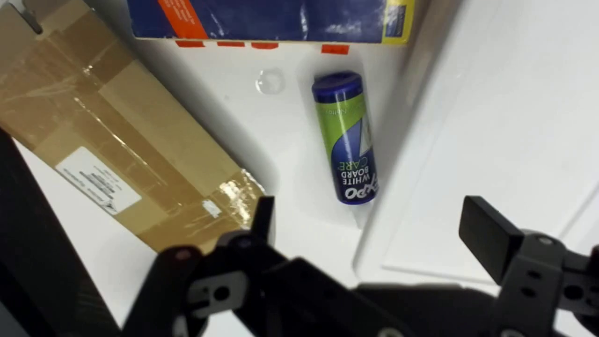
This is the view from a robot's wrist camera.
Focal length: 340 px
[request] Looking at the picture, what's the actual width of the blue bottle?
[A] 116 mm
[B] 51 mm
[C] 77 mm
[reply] B
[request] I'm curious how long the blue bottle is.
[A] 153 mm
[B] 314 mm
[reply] A
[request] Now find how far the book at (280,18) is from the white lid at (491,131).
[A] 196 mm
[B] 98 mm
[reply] A
